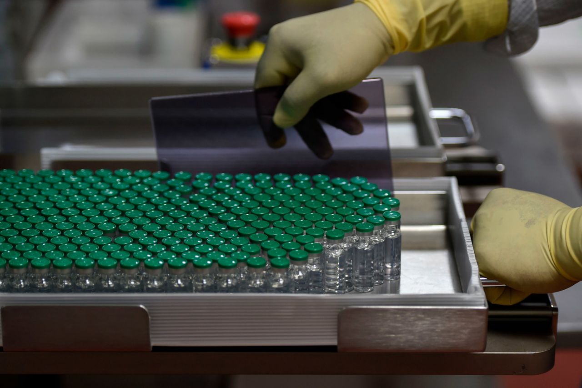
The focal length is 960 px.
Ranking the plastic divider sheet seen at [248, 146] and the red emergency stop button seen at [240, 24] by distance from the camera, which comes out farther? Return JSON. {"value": "red emergency stop button"}
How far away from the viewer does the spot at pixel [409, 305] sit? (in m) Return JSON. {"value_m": 0.580}
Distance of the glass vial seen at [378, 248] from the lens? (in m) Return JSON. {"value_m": 0.644}
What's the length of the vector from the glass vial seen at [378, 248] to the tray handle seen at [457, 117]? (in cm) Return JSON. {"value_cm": 31.3}
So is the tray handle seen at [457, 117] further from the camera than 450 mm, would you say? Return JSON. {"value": true}
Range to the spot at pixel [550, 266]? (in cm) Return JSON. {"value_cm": 61.2}
